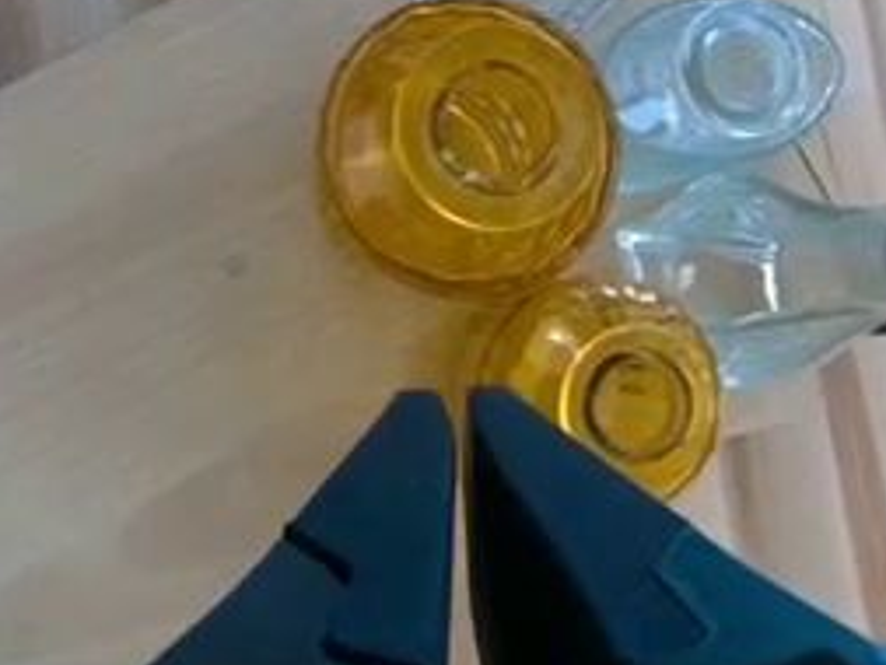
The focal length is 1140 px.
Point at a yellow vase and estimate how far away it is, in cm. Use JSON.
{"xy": [471, 106], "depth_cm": 25.3}
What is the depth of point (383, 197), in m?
0.255
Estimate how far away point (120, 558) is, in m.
0.326
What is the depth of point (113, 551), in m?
0.326
